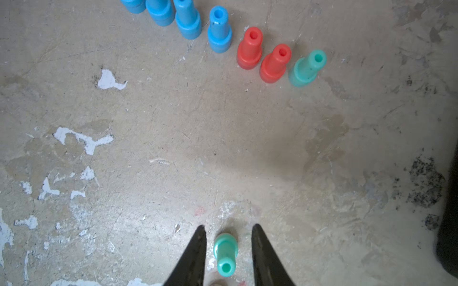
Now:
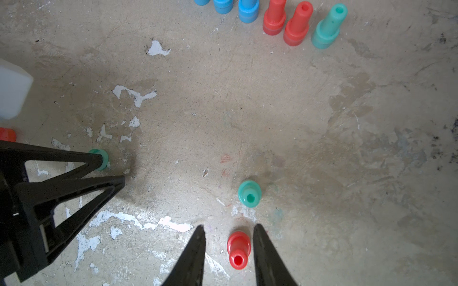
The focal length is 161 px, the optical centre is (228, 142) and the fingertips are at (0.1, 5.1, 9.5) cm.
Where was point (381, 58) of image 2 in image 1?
[355, 100]
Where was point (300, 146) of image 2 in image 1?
[276, 193]
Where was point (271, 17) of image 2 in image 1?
[245, 54]
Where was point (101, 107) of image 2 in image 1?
[39, 156]
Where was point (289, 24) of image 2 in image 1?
[266, 63]
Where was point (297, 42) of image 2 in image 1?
[274, 80]
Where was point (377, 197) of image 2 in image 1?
[345, 239]
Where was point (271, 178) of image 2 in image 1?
[247, 229]
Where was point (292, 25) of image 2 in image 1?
[269, 65]
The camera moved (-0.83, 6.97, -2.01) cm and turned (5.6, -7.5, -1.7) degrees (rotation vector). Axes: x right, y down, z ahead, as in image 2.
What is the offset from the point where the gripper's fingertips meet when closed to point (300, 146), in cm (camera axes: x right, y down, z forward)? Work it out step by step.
In image 1: (276, 193)
Lens distortion: small
Without the rotation = (276, 193) rotated by (-5.6, 7.5, 1.7) degrees = (300, 216)
Disparity in y = 216 - 146 = 70 px
Pixels from centre = 216 - 142 = 74 px
Depth = (focal length * move down - pixels from centre * move ahead) / disparity = (161 * 6.97 - 74 * (-2.01)) / 70 = (1122.17 - (-148.74)) / 70 = 1270.91 / 70 = 18.2 cm
Right of the camera = (x - centre x) * depth / focal length = (300 - 228) * 18.2 / 161 = 8.1 cm
Down from the camera = (y - centre y) * depth / focal length = (146 - 142) * 18.2 / 161 = 0.5 cm
From the fingertips = (right, down, depth) - fingertips = (8.1, 0.5, 18.2) - (0.1, 5.1, 9.5) = (8.0, -4.6, 8.7) cm
Between the fingers? no
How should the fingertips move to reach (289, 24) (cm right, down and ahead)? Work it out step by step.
In image 1: (266, 63)
Lens distortion: small
Without the rotation = (266, 63) rotated by (-5.6, 7.5, 1.7) degrees = (289, 80)
Disparity in y = 80 - 24 = 56 px
Pixels from centre = 80 - 142 = -62 px
Depth = (focal length * move down - pixels from centre * move ahead) / disparity = (161 * 6.97 - (-62) * (-2.01)) / 56 = (1122.17 - 124.62) / 56 = 997.55 / 56 = 17.8 cm
Right of the camera: about 6.8 cm
Down from the camera: about -12.1 cm
From the fingertips = (right, down, depth) - fingertips = (6.8, -12.1, 17.8) - (0.1, 5.1, 9.5) = (6.7, -17.2, 8.3) cm
Between the fingers? no
